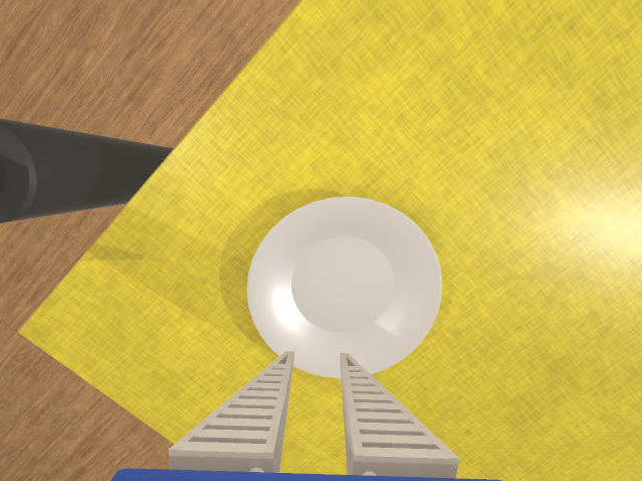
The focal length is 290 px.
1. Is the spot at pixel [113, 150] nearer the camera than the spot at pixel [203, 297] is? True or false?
false
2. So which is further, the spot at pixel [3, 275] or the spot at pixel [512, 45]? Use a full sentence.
Of the spot at pixel [3, 275] and the spot at pixel [512, 45], the more remote from the camera is the spot at pixel [3, 275].
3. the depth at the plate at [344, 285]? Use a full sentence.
The z-distance from the camera to the plate at [344, 285] is 28.0 centimetres.
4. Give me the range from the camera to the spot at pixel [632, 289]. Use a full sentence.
Relative to the camera, the spot at pixel [632, 289] sits at a depth of 28.8 centimetres.
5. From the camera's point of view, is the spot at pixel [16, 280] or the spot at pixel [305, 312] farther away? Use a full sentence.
Seen from the camera, of the spot at pixel [305, 312] and the spot at pixel [16, 280] the further one is the spot at pixel [16, 280].
